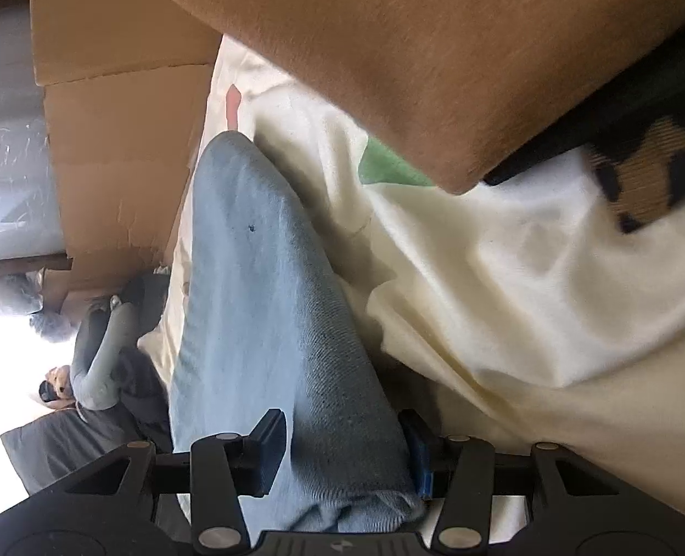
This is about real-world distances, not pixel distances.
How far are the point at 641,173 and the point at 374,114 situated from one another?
70 millimetres

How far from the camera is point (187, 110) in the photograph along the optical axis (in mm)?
473

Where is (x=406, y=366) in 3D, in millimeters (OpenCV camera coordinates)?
(25, 34, 151)

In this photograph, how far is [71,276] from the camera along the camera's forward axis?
30.45 inches

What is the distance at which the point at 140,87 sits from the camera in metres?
0.407

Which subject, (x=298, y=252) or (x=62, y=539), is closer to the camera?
(x=62, y=539)

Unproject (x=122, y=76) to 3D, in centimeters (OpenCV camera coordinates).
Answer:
(-25.4, -24.4, 38.0)

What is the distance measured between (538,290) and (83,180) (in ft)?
2.154

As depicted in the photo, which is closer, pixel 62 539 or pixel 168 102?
pixel 62 539

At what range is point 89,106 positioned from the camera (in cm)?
40.2

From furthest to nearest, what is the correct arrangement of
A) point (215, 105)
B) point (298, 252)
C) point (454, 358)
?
1. point (215, 105)
2. point (298, 252)
3. point (454, 358)

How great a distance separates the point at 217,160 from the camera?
238mm

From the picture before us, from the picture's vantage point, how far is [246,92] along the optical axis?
304 mm

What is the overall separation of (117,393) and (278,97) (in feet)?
2.502

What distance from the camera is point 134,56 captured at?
0.360 metres

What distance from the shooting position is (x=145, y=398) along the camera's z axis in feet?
2.267

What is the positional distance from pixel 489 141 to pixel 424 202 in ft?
0.199

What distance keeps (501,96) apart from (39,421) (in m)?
1.169

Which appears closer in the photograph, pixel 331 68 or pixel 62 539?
pixel 62 539

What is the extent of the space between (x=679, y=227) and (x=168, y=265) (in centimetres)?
85.5

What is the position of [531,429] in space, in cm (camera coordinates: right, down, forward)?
(6.0, 4.6, 11.1)

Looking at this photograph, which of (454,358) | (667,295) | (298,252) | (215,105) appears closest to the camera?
(667,295)

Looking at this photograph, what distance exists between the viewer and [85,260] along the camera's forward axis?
75.5 centimetres
